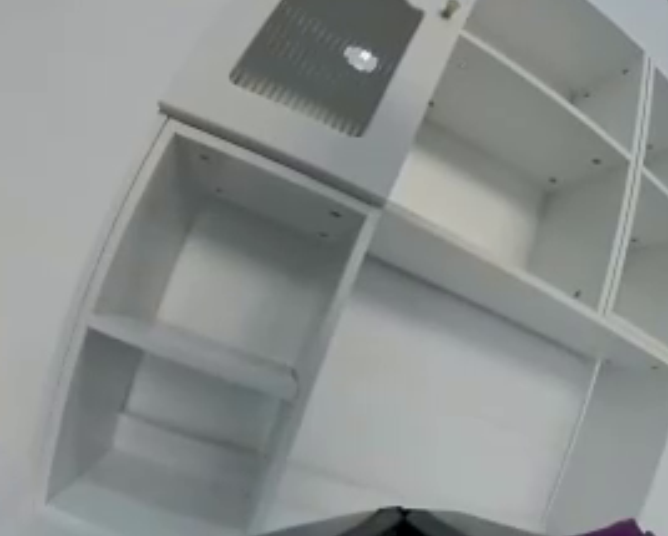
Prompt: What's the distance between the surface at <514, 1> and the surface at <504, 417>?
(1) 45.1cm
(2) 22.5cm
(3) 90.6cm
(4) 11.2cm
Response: (3) 90.6cm

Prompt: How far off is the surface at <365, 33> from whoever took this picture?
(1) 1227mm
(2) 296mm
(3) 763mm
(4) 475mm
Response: (4) 475mm

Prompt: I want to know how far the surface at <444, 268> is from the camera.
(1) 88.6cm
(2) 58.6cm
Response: (2) 58.6cm

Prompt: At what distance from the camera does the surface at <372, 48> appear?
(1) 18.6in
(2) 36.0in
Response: (1) 18.6in

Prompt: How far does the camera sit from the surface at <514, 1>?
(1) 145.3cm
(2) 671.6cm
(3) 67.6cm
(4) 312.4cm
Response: (3) 67.6cm

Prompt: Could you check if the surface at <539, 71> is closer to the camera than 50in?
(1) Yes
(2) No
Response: (1) Yes

